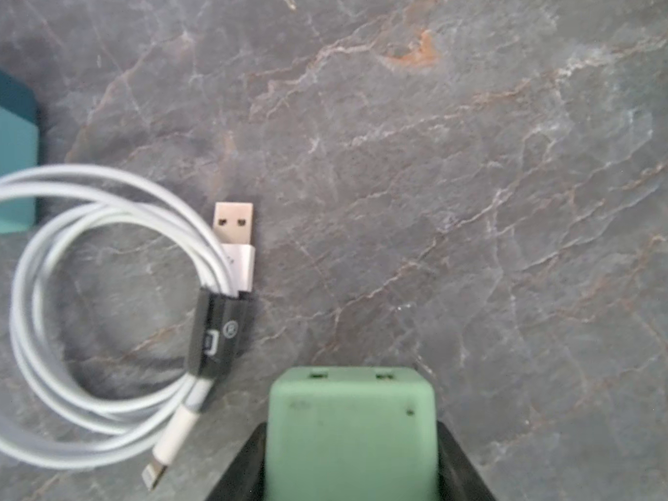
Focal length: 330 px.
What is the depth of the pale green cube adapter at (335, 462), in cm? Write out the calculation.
True size ~ 3.8 cm
Edge pixels: (264, 462), (438, 462)
Size in pixels = 438 - 264 = 174 px
Distance from the camera = focal length * true size / size in pixels = 330 * 3.8 / 174 = 7.2 cm
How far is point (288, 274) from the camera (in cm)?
10.6
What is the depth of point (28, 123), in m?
0.104
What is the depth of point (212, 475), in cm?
9.9
